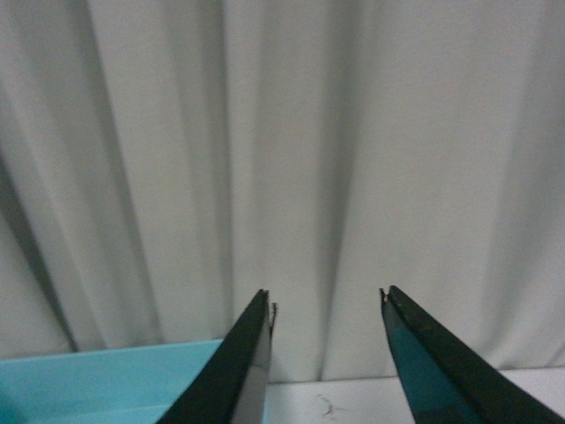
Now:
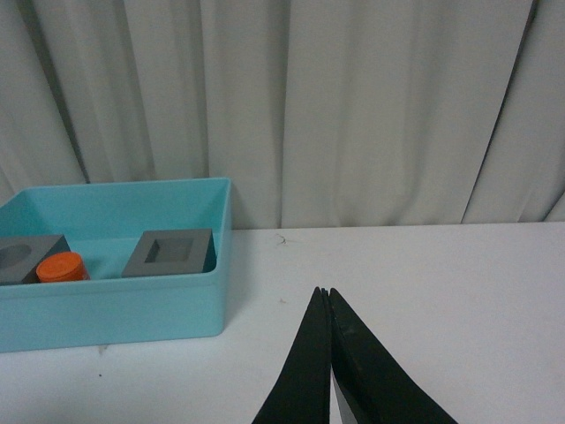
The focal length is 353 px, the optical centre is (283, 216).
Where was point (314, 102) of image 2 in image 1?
[381, 257]
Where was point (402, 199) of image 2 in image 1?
[477, 344]
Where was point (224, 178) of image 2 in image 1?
hidden
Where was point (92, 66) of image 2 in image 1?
[75, 227]
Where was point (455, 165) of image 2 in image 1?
[552, 312]
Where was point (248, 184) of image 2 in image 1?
[284, 340]
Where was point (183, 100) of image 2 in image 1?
[201, 257]
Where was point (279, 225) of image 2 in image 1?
[320, 379]
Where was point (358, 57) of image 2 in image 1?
[442, 201]
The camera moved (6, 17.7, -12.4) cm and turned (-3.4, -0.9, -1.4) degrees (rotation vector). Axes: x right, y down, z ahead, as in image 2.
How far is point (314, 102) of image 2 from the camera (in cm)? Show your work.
Match in image 1: (381, 257)
Lens distortion: small
Without the rotation = (381, 257) rotated by (3.4, 0.9, 1.4) degrees = (386, 238)
Disparity in y = 238 − 102 = 136 px
Pixels from centre = 238 − 216 = 22 px
Depth = (focal length × move down − pixels from centre × move ahead) / disparity = (353 × 17.7 − 22 × (-12.4)) / 136 = (6248.1 − (-272.8)) / 136 = 6520.9 / 136 = 47.9 cm
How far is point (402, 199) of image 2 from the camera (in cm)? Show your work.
Match in image 1: (477, 344)
Lens distortion: small
Without the rotation = (477, 344) rotated by (3.4, 0.9, 1.4) degrees = (477, 326)
Disparity in y = 326 − 199 = 127 px
Pixels from centre = 326 − 216 = 110 px
Depth = (focal length × move down − pixels from centre × move ahead) / disparity = (353 × 17.7 − 110 × (-12.4)) / 127 = (6248.1 − (-1364)) / 127 = 7612.1 / 127 = 59.9 cm
